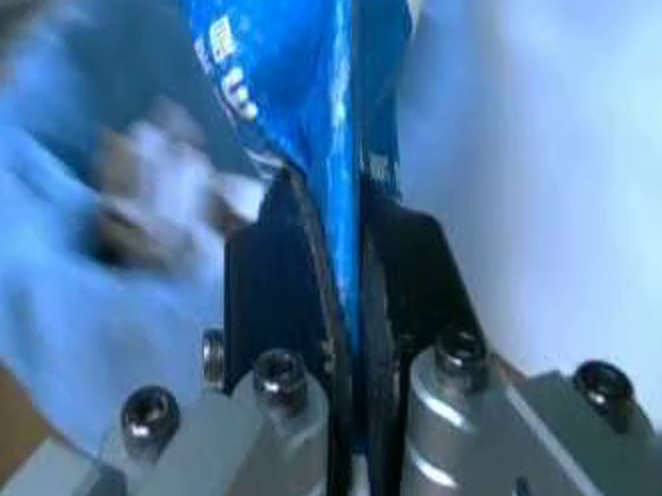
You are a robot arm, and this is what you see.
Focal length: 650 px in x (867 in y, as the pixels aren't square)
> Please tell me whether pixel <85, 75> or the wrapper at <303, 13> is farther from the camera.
Pixel <85, 75> is deeper.
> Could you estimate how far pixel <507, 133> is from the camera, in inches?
Somewhere near 20 inches.
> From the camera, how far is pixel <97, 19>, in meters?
I'd say 0.38 meters.
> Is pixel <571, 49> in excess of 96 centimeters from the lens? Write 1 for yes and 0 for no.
0
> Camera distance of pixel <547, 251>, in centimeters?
About 53 centimeters.
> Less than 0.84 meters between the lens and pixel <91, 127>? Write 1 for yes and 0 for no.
1
